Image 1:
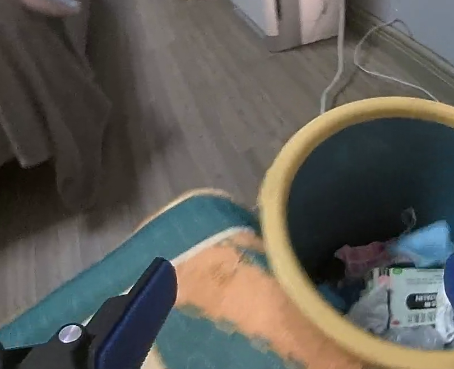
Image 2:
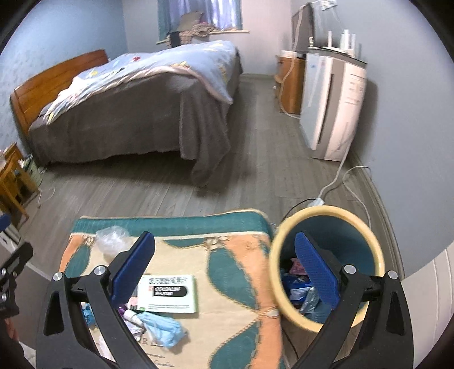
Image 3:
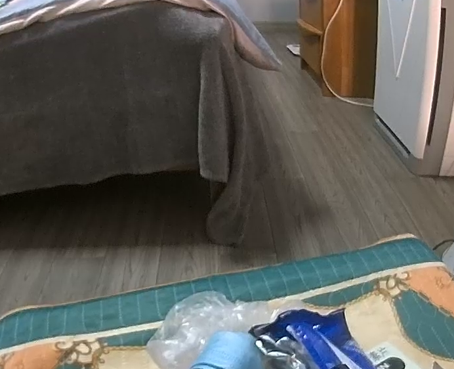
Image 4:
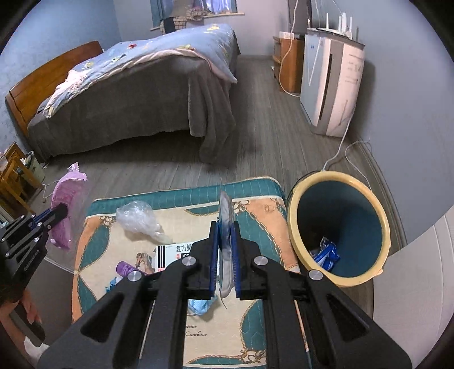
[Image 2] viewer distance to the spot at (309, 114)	87 cm.
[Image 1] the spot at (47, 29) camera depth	55 cm.
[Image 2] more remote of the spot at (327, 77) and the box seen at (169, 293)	The spot at (327, 77).
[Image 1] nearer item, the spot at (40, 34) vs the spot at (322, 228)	The spot at (322, 228).
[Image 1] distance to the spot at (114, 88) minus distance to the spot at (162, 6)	-38 cm.
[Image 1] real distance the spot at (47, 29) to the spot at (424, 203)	70 cm.
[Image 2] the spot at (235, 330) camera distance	20 cm.
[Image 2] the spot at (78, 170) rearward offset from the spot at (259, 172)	13 cm.
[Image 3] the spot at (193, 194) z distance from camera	100 cm.
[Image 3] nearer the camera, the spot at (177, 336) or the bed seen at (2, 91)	The spot at (177, 336).
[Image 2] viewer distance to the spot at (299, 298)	33 cm.
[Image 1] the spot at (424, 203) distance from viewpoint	37 cm.
